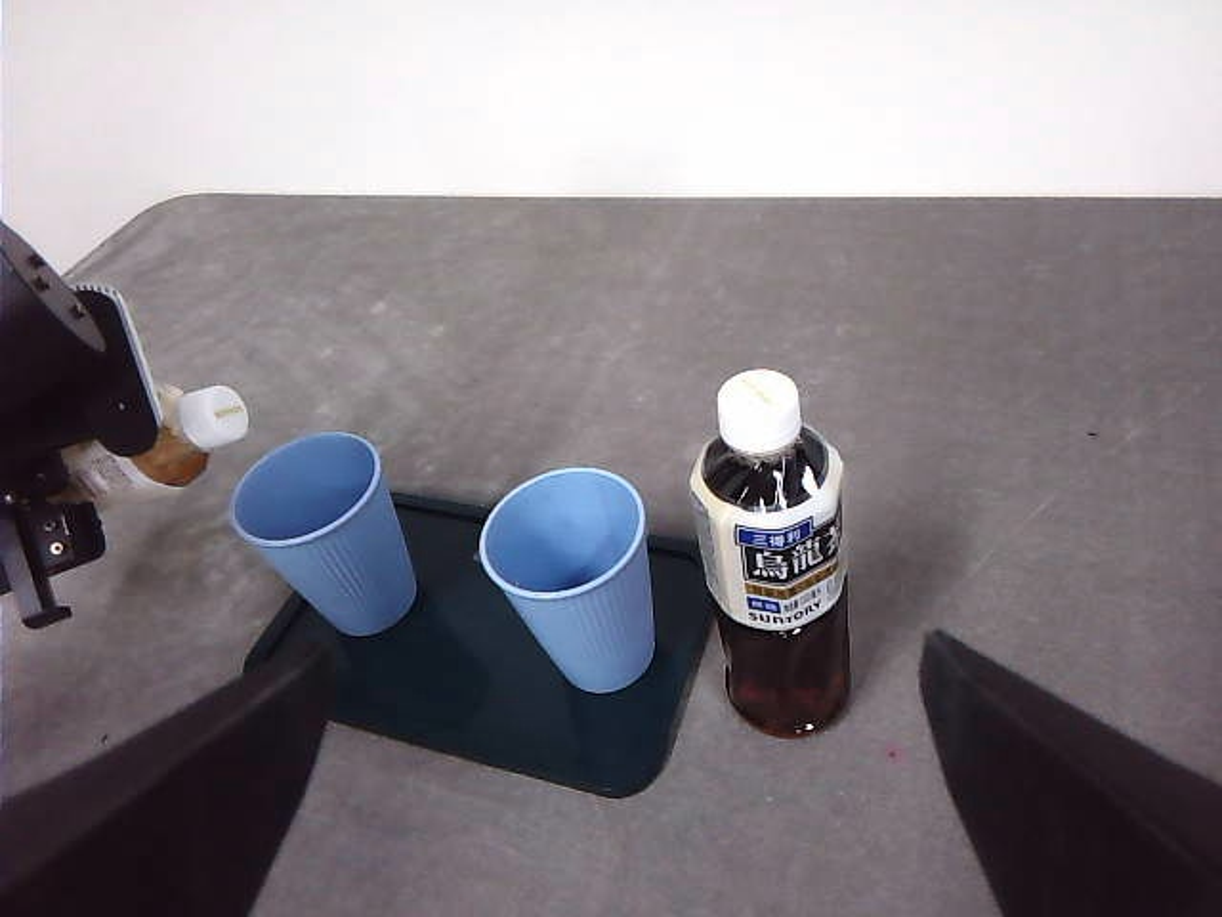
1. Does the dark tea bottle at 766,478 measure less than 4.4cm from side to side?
nope
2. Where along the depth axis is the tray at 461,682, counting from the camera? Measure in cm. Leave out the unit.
49
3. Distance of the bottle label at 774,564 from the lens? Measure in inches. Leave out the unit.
13
